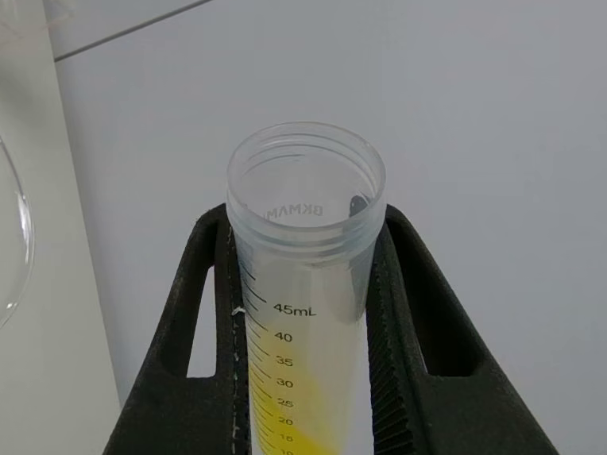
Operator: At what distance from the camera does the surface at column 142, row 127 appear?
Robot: ~41.2 cm
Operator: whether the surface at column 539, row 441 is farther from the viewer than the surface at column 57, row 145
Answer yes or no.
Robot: No
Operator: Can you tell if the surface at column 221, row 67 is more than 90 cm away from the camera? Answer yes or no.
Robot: No
